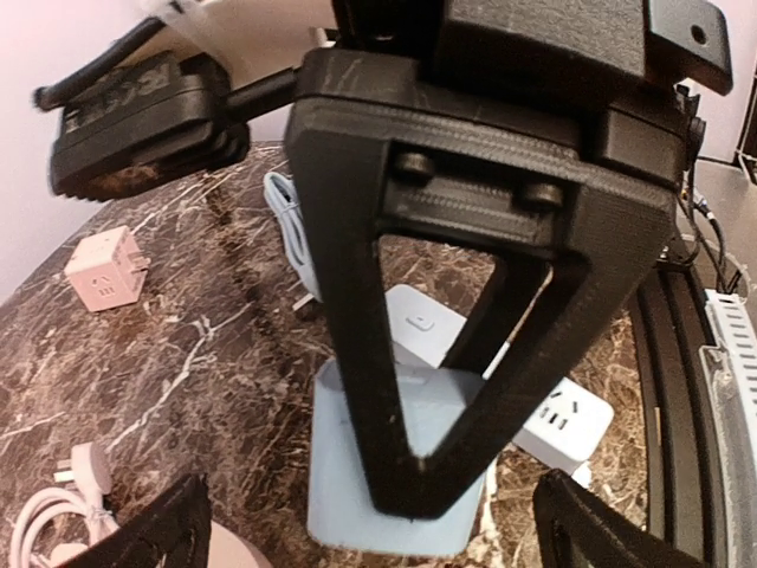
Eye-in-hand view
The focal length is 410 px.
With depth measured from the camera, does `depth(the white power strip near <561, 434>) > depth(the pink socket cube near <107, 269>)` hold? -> No
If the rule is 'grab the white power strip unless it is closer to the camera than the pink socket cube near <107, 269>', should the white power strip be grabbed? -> No
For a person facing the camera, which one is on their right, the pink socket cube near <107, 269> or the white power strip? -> The pink socket cube
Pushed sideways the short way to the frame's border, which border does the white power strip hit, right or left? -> Right
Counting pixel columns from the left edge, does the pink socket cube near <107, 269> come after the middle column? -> No
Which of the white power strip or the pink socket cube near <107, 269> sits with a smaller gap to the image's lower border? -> The white power strip
